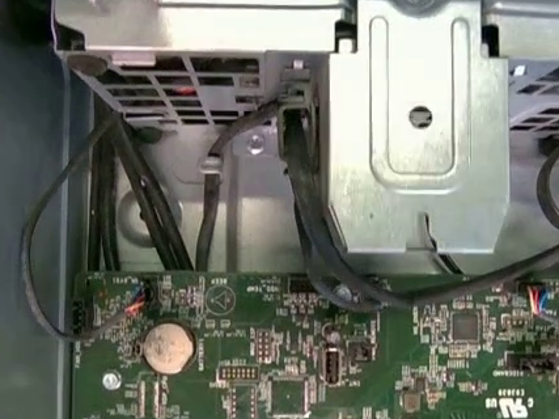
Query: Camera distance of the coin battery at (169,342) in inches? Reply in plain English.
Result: It's 8.1 inches away.
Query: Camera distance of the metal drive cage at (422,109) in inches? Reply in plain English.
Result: It's 5.5 inches away.
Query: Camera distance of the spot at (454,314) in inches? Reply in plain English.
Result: It's 8.5 inches away.
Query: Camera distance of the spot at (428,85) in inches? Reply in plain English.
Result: It's 5.4 inches away.
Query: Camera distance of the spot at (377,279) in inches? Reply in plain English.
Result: It's 8.5 inches away.
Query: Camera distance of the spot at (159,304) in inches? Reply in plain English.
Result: It's 8.3 inches away.
